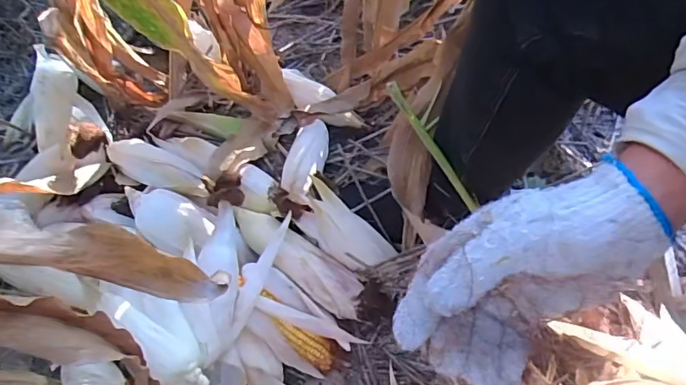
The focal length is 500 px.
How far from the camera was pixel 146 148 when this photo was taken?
0.74 meters

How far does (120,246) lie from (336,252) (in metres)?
0.45

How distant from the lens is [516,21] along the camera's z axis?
1.223ft

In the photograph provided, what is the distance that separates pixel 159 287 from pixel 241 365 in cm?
37.6

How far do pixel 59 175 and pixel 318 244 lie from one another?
1.252 ft

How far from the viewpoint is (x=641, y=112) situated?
307 millimetres

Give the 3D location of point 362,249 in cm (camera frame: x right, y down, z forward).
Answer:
(2.5, 7.4, 65.5)

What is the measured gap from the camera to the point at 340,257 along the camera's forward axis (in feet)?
2.17

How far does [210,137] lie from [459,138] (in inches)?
17.90

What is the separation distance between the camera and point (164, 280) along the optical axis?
0.27 m

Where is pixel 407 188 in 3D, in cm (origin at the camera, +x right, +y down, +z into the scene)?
(7.8, -0.5, 60.6)

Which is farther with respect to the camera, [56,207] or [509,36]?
[56,207]

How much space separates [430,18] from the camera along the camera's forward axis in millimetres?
644

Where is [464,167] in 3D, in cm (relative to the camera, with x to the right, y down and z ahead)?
(13.1, -2.7, 54.7)

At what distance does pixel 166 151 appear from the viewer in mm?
732

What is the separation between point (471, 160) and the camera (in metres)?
0.52

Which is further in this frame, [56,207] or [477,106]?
[56,207]

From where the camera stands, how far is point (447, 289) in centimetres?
29.6

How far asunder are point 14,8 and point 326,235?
79.7 centimetres

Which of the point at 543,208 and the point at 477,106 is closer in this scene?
the point at 543,208

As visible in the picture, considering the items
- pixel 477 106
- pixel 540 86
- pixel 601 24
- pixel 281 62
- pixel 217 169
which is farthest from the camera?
pixel 281 62

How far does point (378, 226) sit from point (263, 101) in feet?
1.02

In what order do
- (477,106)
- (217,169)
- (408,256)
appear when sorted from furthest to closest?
(217,169) > (408,256) > (477,106)
